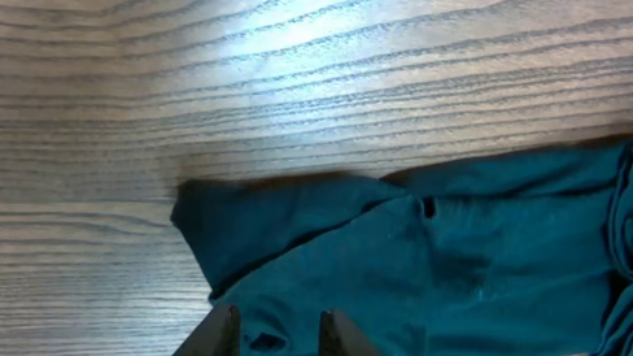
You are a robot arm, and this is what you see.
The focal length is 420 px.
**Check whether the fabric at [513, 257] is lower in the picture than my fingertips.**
No.

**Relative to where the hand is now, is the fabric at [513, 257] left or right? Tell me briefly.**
From what I can see, right.

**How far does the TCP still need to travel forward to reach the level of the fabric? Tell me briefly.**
5.4in more.

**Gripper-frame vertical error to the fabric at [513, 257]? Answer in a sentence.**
Move the gripper 3.4in down.

